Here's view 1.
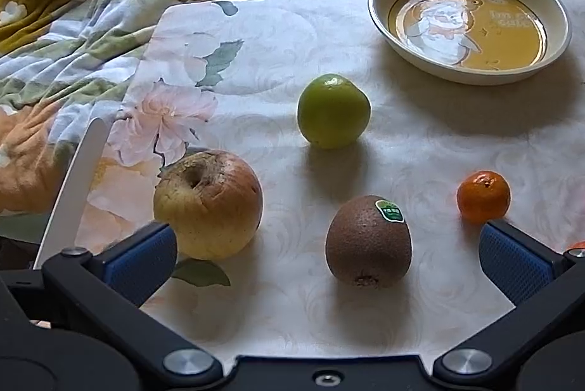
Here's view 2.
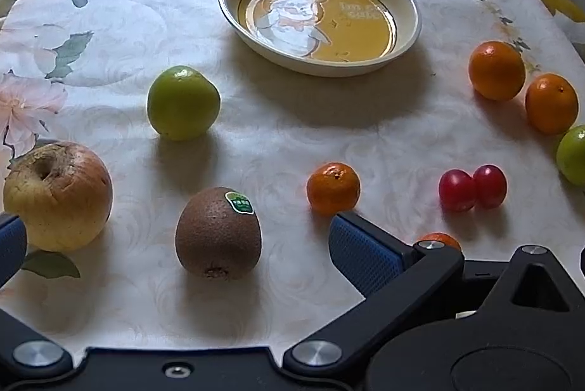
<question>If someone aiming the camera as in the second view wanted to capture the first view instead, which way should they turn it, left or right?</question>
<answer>Left</answer>
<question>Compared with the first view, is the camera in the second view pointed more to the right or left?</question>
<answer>Right</answer>
